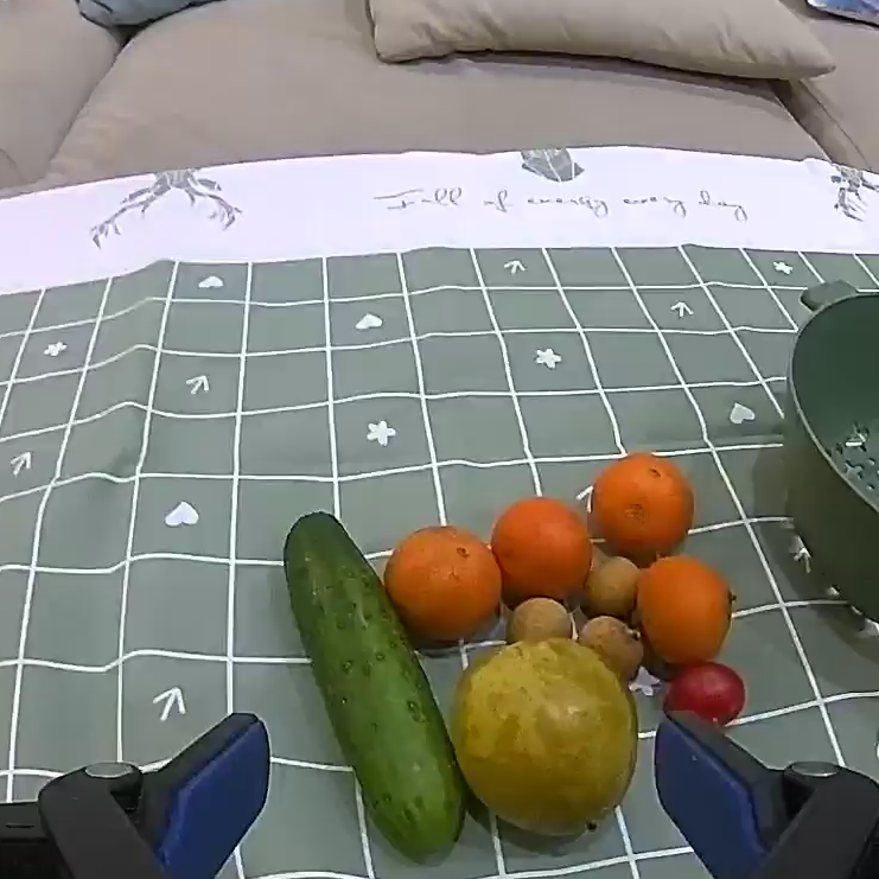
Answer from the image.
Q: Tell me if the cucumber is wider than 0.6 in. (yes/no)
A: yes
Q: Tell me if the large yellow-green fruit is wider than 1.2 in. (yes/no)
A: yes
